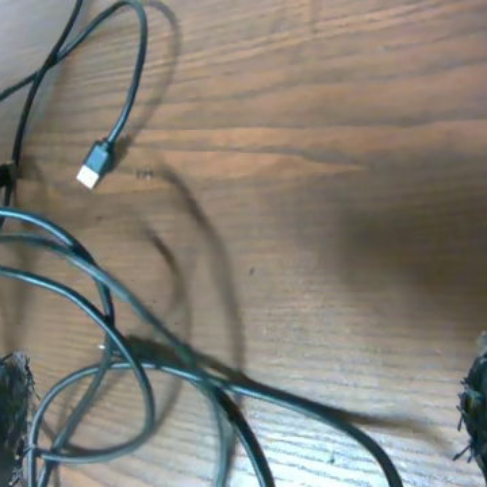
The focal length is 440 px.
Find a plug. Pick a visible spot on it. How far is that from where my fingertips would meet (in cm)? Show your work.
Where the fingertips would meet: pixel (234, 402), depth ≈ 9.5 cm
Plug: pixel (96, 167), depth ≈ 27.3 cm
Ahead = object depth − fingertip depth = 27.3 − 9.5 = 17.8 cm
Right of the fingertips ≈ -8.6 cm
Down from the fingertips ≈ -8.1 cm
Distance = √(ahead² + right² + down²) = √(17.8² + (-8.6)² + (-8.1)²) = 21.4 cm
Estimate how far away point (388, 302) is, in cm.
18.9
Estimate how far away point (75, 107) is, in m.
0.31
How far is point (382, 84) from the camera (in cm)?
21.5
